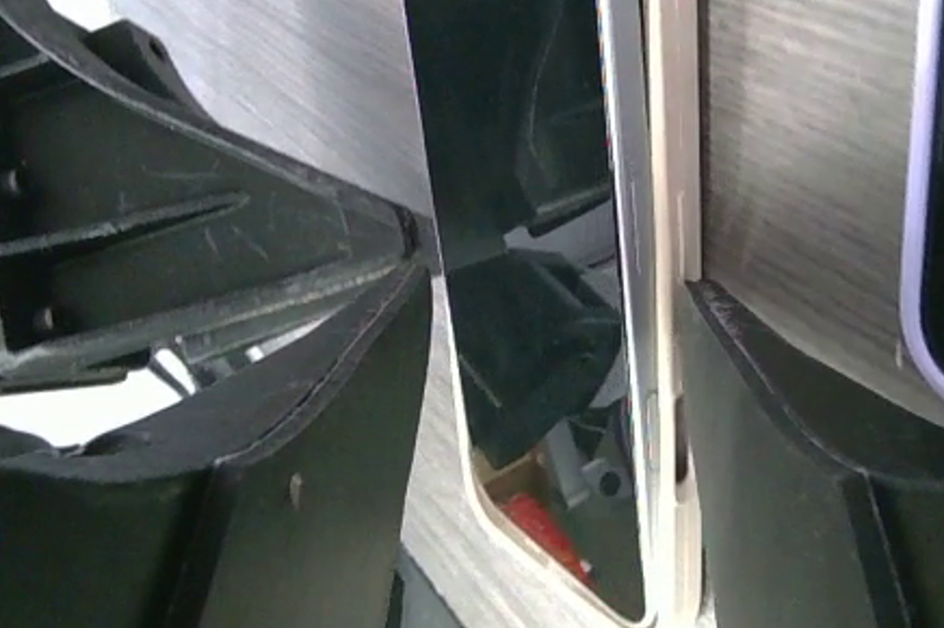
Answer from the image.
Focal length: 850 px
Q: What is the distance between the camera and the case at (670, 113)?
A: 13.8 cm
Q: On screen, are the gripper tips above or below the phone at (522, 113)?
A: below
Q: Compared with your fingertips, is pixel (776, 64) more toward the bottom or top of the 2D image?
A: top
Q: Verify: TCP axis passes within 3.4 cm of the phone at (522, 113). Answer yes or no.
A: yes
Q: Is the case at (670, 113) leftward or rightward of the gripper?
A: right
